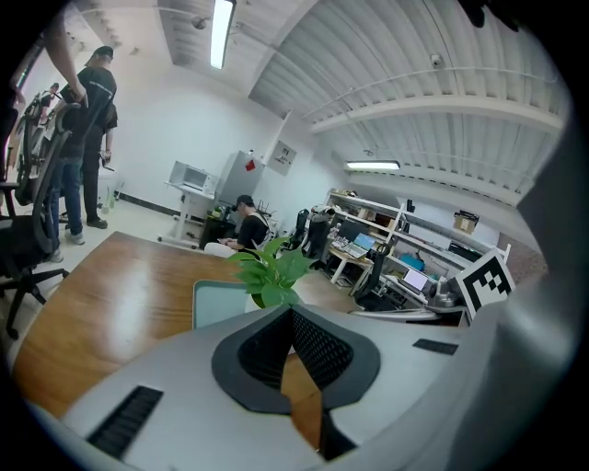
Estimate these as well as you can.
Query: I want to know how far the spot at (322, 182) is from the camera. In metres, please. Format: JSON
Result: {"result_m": 3.447}
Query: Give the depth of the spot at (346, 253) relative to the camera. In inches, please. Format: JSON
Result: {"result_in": 79.0}
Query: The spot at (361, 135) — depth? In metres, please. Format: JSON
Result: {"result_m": 2.275}
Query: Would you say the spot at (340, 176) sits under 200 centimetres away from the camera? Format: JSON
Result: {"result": false}
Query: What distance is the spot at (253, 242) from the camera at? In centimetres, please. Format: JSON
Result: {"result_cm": 142.3}
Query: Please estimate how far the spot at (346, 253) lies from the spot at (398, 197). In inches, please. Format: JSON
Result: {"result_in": 96.8}
